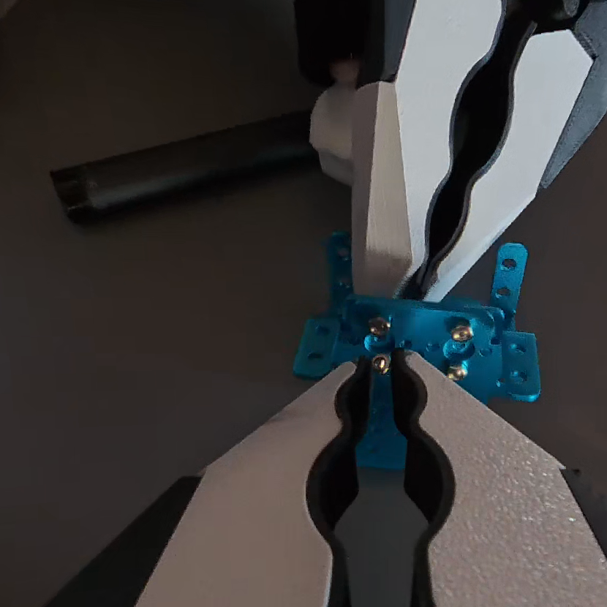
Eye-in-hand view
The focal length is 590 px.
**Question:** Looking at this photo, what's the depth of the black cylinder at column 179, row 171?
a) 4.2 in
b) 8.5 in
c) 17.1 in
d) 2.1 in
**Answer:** b)

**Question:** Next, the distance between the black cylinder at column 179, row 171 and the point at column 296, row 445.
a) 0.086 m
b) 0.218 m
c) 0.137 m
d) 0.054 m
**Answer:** c)

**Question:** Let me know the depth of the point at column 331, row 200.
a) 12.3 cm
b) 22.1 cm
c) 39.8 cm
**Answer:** b)

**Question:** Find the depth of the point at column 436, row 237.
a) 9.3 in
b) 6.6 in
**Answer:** b)

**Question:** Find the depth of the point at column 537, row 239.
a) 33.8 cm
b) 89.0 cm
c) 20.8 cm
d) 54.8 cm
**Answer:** c)

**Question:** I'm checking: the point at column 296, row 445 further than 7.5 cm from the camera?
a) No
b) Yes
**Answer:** b)

